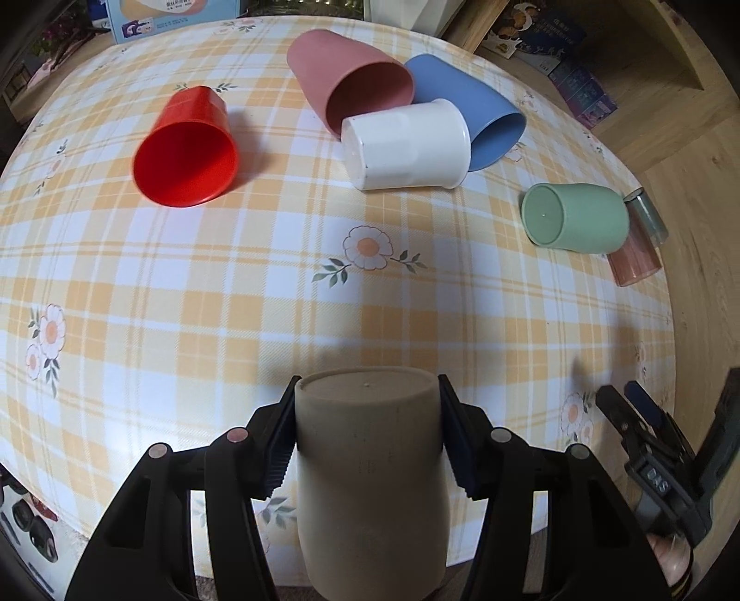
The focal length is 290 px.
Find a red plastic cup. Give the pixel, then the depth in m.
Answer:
[188, 148], 0.144 m

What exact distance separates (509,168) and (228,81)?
284 millimetres

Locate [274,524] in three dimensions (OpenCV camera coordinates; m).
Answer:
(-0.055, 0.128, 0.124)

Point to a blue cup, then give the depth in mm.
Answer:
(467, 107), 155 mm

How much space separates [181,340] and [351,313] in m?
0.100

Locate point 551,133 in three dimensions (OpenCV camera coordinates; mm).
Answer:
(265, -251, 291)

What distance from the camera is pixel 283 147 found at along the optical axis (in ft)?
0.570

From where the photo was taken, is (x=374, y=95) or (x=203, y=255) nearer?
(x=203, y=255)

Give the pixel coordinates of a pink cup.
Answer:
(347, 81)

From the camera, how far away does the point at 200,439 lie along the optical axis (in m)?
0.125

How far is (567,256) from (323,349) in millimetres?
247

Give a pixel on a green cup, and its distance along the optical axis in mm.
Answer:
(576, 217), 171 mm

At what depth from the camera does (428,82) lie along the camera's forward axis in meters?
0.169

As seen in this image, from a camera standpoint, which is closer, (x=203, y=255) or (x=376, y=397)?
(x=376, y=397)

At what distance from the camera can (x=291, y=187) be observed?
0.169m

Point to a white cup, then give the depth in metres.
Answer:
(407, 146), 0.141 metres

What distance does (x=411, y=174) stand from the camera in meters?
0.156

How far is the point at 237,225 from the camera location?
155 millimetres

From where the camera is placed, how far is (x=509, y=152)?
0.790 ft

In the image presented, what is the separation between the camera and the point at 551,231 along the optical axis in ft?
0.611

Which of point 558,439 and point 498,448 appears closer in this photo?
point 498,448

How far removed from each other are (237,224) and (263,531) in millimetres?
187
